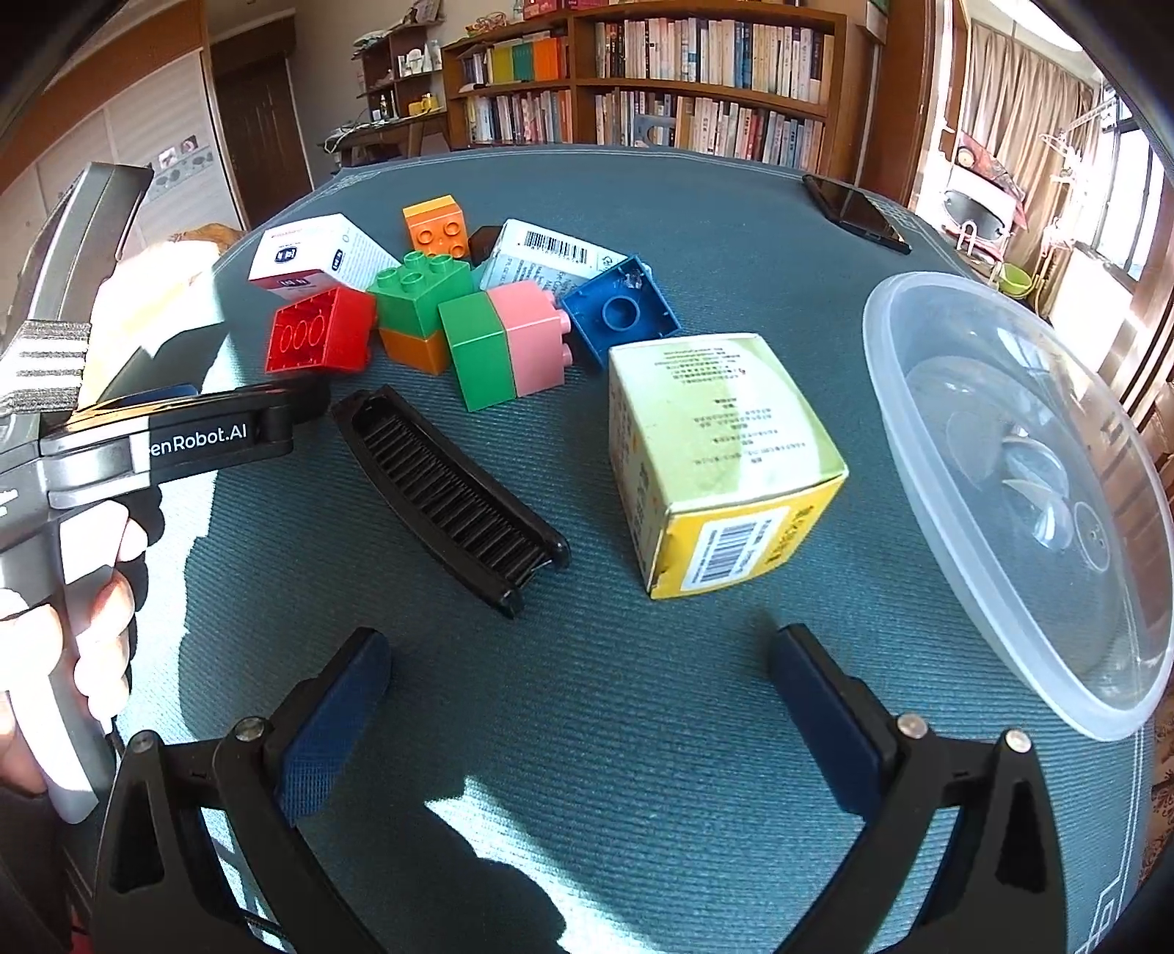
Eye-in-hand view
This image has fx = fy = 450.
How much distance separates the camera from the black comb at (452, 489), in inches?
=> Roughly 4.9 in.
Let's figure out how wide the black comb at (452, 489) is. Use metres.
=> That'd be about 0.027 m.
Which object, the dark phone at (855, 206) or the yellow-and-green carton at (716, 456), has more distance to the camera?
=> The dark phone is deeper.
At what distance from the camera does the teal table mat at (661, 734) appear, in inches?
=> Maybe 3.8 in.
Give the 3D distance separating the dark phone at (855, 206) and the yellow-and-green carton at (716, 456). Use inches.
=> 16.0 in
